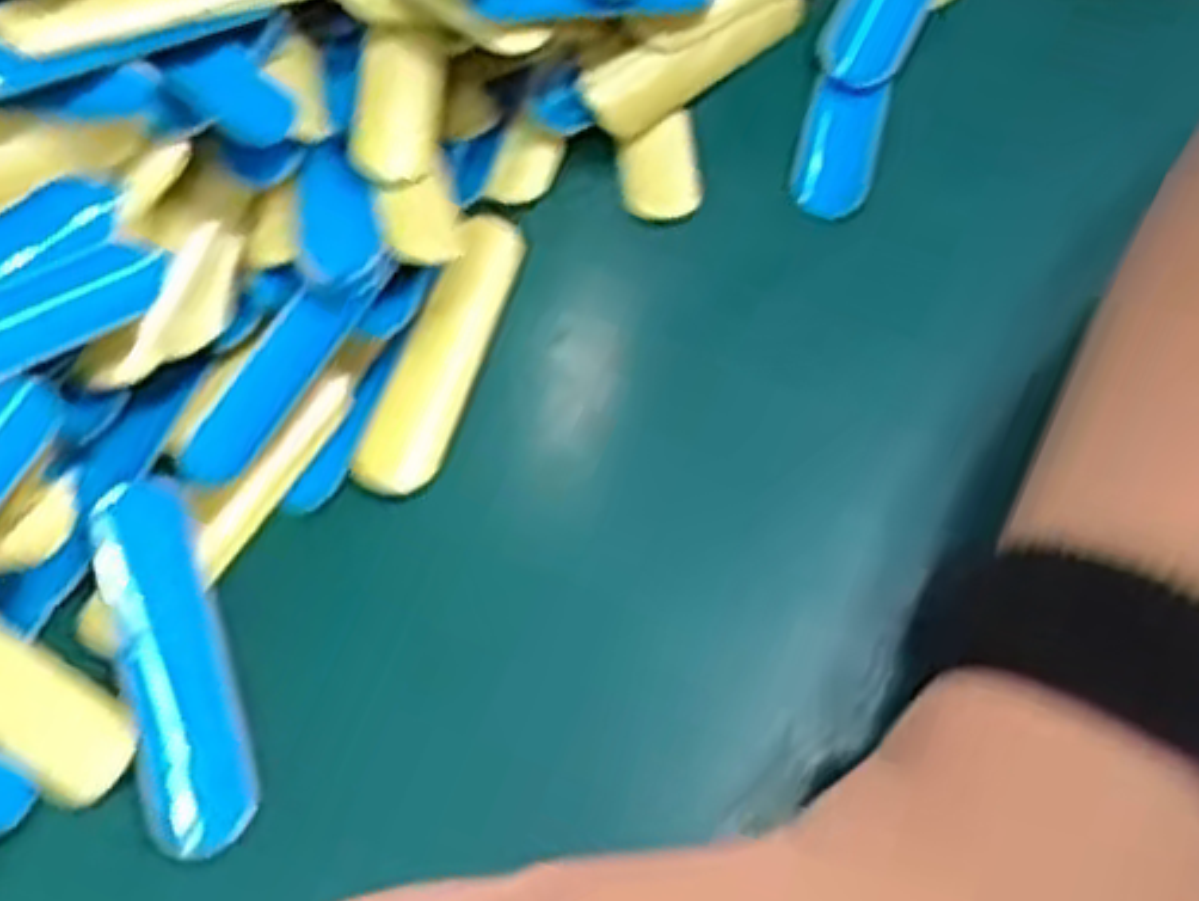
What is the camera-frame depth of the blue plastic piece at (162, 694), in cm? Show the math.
Edge pixels: (133, 480), (217, 856)
Real size across the view ≈ 6.3 cm
Size in the image = sqrt((217 - 133)^2 + (856 - 480)^2) = 385 px
Focal length ≈ 1620 px
Distance from the camera = focal length * real size / size in the image = 1620 * 6.3 / 385 = 26.5 cm
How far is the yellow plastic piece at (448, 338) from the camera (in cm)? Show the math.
Edge pixels: (508, 221), (380, 495)
Real size across the view ≈ 5.6 cm
Size in the image = sqrt((508 - 380)^2 + (495 - 221)^2) = 302 px
Distance from the camera = focal length * real size / size in the image = 1620 * 5.6 / 302 = 30.0 cm
